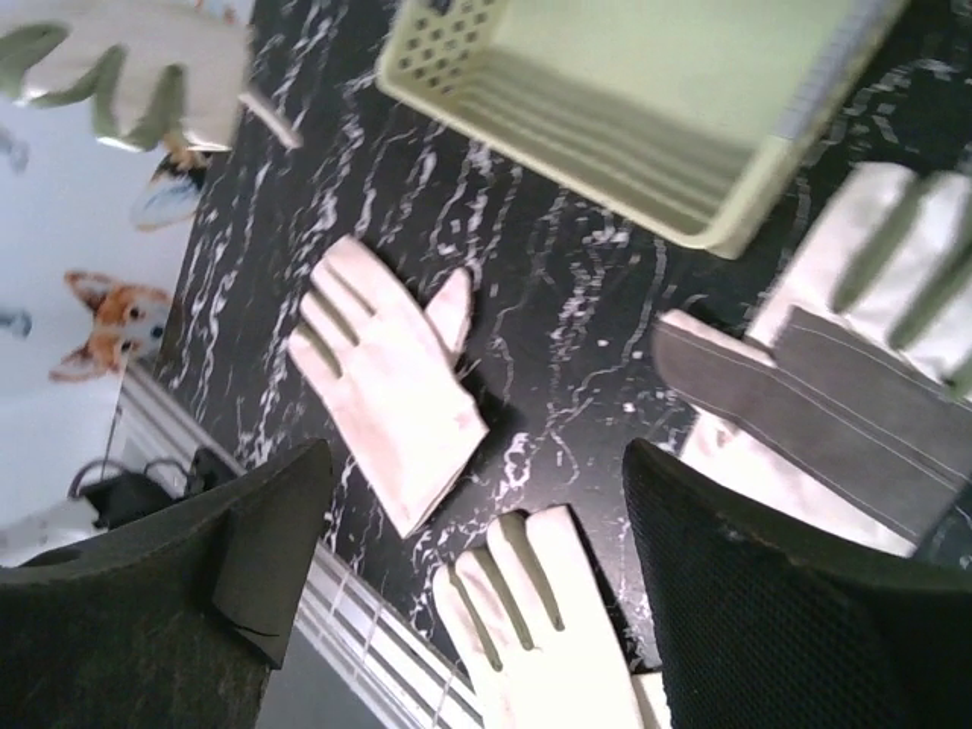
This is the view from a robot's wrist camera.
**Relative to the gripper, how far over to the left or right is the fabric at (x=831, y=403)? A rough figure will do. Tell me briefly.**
For the fabric at (x=831, y=403): 19 cm to the right.

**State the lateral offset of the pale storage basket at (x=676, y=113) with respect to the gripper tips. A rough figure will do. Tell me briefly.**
13 cm to the right or so.

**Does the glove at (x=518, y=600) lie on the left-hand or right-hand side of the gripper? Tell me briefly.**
Looks like right.

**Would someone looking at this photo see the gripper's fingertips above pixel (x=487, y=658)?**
Yes.

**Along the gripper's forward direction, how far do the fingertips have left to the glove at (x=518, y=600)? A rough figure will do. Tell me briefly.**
Looks like 7 cm.

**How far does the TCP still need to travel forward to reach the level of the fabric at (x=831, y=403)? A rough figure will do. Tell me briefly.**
Roughly 12 cm ahead of the tips.

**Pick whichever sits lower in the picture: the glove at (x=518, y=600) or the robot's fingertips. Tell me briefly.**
In the picture, the glove at (x=518, y=600) appears lower than the robot's fingertips.

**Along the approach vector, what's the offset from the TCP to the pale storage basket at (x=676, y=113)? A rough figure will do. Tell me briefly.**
Close to 30 cm.

